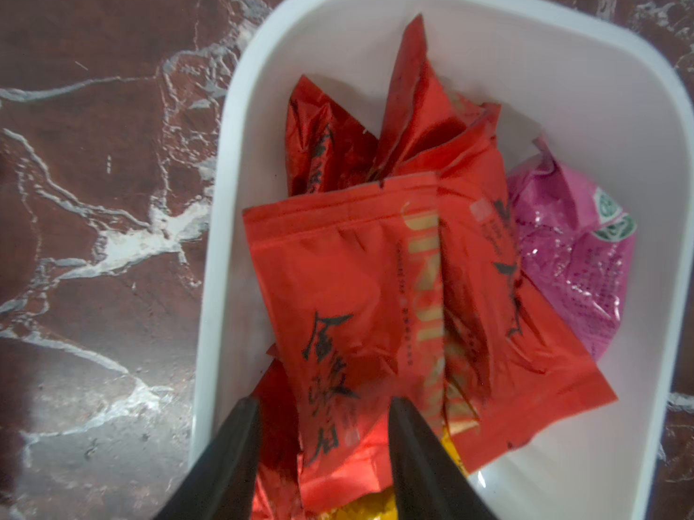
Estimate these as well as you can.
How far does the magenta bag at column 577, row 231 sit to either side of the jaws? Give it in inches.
3.5 in right, approximately.
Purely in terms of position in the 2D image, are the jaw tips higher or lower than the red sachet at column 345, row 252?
The jaw tips are lower in the 2D image.
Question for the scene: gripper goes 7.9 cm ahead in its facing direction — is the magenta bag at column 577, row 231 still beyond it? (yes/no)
no
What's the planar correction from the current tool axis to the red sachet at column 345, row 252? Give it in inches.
It's 0.2 in right and 1.7 in up in the gripper's frame.
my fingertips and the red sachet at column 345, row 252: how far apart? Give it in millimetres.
Roughly 47 mm.
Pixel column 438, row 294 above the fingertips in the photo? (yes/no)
Yes.
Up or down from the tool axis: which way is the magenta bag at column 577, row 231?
Move up.
